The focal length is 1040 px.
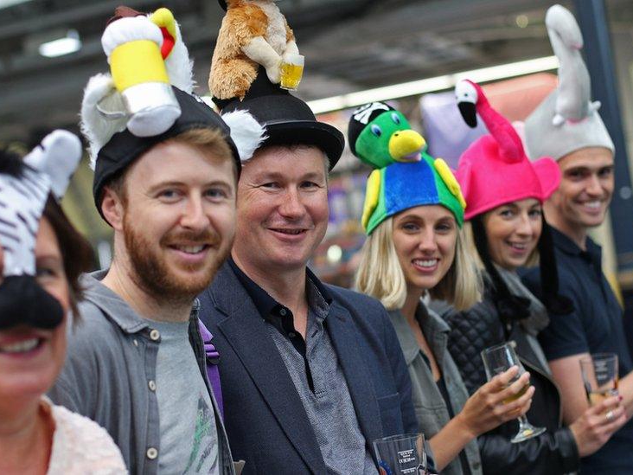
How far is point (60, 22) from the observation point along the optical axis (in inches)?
470

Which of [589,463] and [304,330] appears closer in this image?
[304,330]

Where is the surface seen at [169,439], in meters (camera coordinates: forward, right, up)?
(1.88, -0.27, -0.37)

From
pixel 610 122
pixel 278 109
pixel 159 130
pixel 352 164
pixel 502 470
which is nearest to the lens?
pixel 159 130

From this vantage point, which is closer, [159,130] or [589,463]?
[159,130]

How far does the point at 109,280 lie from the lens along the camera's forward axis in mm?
2028

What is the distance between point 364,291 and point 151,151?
132 centimetres

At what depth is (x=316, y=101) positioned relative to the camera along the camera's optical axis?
51.3ft

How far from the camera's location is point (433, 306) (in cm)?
342

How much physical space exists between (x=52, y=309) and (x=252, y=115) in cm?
116

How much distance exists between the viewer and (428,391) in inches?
119

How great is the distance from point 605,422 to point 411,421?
0.88 meters

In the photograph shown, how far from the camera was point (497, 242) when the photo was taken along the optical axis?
3530 millimetres

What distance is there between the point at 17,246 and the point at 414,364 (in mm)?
1815

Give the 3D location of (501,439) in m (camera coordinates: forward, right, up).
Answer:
(3.17, 0.56, -0.62)

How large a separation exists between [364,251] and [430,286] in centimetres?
25

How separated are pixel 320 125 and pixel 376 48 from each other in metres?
11.0

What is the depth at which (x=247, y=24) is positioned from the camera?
252 centimetres

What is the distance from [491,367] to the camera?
115 inches

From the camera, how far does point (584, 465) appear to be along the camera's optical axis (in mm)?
3610

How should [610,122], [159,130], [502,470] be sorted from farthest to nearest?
[610,122]
[502,470]
[159,130]

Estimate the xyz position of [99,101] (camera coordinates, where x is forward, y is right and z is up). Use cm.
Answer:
(198, -42, 26)

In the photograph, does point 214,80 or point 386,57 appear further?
point 386,57
